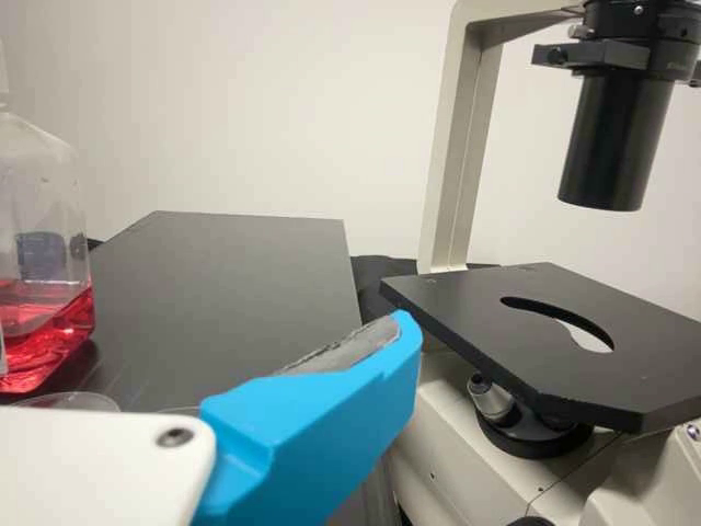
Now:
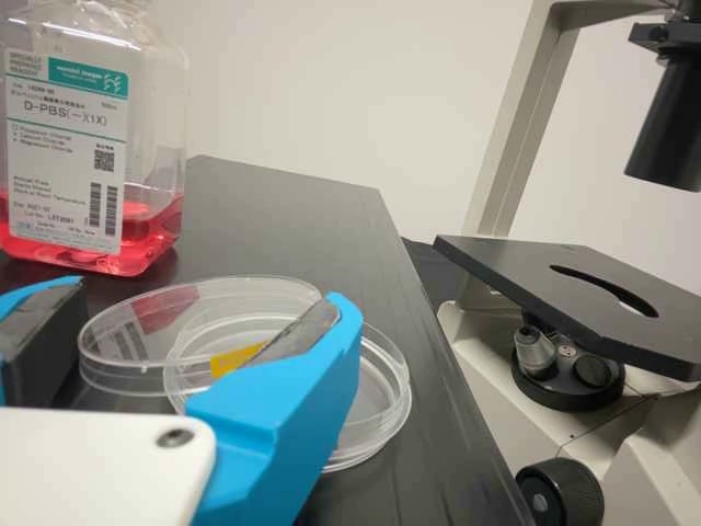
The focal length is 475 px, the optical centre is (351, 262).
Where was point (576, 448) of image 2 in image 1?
[545, 504]
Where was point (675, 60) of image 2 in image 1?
[589, 75]
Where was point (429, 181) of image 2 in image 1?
[406, 196]
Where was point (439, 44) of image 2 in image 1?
[395, 59]
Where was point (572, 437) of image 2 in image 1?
[540, 491]
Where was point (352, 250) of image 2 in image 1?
[294, 307]
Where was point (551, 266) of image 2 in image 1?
[502, 299]
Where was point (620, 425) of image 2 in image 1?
[592, 469]
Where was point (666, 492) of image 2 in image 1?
out of view
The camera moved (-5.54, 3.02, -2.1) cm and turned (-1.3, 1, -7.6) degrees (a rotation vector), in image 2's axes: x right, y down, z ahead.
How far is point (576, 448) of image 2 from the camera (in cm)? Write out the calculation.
Same point in image 1: (545, 504)
Lens distortion: small
Corrected for the turn = (545, 504) rotated by (1.3, -1, 7.6) degrees = (501, 512)
Shift in x = 501 - 576 = -75 px
Pixels from centre = 501 - 351 = 150 px
Depth = (focal length * move right - pixels from centre * move ahead) / shift = (475 * (-5.54) - 150 * (-2.1)) / (-75) = (-2631.5 - (-315)) / (-75) = -2316.5 / (-75) = 30.9 cm
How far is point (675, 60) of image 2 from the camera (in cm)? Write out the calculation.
Same point in image 1: (589, 75)
Lens distortion: small
Corrected for the turn = (589, 75) rotated by (1.3, -1, 7.6) degrees = (604, 97)
Shift in x = 604 - 675 = -71 px
Pixels from centre = 604 - 351 = 253 px
Depth = (focal length * move right - pixels from centre * move ahead) / shift = (475 * (-5.54) - 253 * (-2.1)) / (-71) = (-2631.5 - (-531.3)) / (-71) = -2100.2 / (-71) = 29.6 cm
